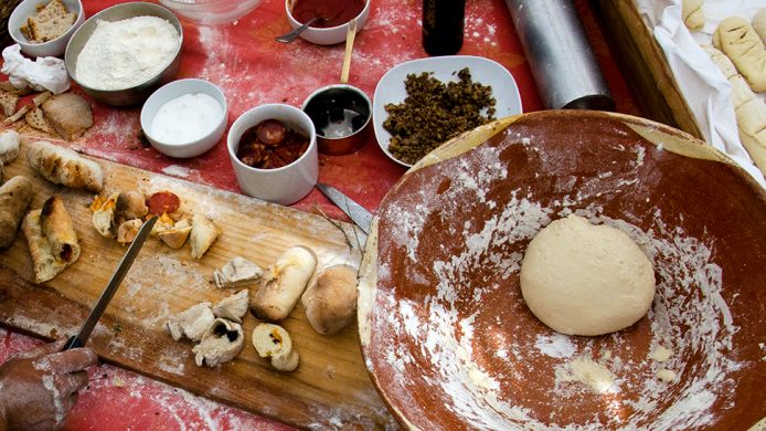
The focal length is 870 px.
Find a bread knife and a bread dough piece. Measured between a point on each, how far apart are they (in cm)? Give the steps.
Bread knife: pixel (112, 286), depth ≈ 92.1 cm
Bread dough piece: pixel (586, 277), depth ≈ 87.9 cm
Gap in the image plane ≈ 49.2 cm
Depth gap = 92.1 - 87.9 = 4.2 cm
Distance = √(gap in the image plane² + depth gap²) = √(49.2² + 4.2²) = 49.4 cm
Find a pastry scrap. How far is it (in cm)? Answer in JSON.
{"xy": [50, 240], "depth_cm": 102.5}
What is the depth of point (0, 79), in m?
1.23
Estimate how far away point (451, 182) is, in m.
0.87
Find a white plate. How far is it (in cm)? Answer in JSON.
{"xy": [444, 75], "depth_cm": 113.7}
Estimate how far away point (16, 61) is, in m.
1.17
